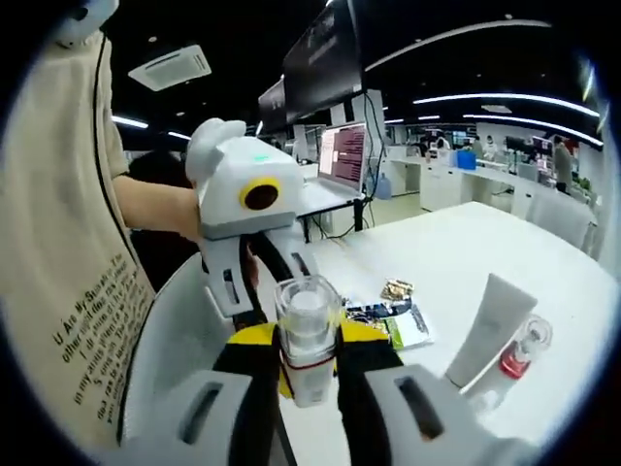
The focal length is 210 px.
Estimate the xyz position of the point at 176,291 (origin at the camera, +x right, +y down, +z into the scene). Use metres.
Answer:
(-0.186, 0.084, 0.232)

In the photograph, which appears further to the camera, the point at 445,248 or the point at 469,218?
the point at 469,218

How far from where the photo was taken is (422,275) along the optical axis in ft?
1.376

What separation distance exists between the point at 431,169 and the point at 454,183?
465 mm

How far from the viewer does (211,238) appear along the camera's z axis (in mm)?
140

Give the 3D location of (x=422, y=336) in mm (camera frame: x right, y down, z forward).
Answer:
(190, 175, 269)

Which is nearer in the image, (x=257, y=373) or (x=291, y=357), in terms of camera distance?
(x=257, y=373)

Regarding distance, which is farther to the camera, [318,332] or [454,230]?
[454,230]

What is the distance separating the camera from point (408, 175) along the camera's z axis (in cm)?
340.2

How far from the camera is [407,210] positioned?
9.218ft

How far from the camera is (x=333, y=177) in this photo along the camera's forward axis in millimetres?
747

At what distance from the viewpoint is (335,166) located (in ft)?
2.394

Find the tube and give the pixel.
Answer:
(490, 325)

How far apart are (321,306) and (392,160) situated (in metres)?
3.719

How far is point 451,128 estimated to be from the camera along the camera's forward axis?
12.007 feet

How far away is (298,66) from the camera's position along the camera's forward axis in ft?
1.964

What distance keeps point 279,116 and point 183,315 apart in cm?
144.5
